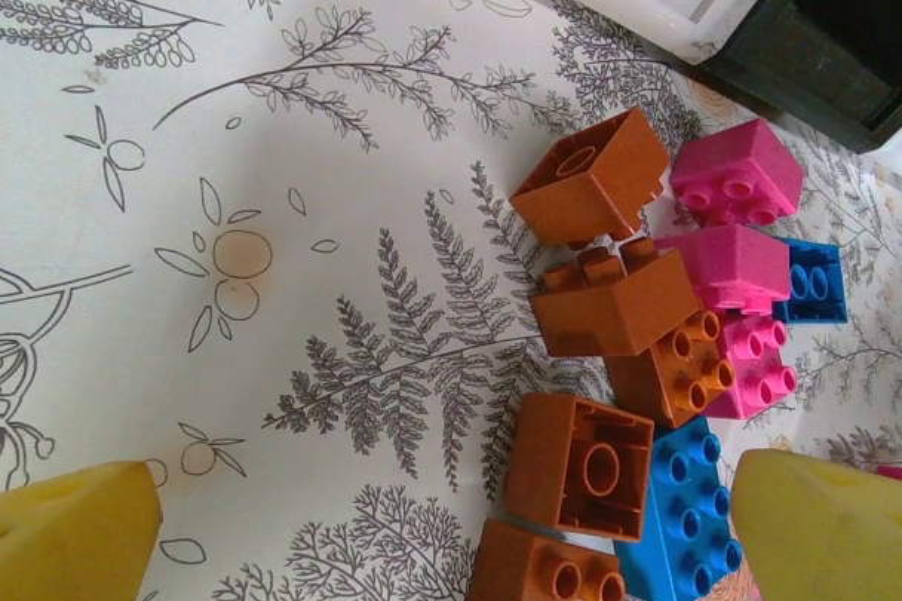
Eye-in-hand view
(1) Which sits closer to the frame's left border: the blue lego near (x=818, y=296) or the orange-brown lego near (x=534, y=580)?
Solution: the orange-brown lego
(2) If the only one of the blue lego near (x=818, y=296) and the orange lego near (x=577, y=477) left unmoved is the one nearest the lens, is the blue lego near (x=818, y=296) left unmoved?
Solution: no
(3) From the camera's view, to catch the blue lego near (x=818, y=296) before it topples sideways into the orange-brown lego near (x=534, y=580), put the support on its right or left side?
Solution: left
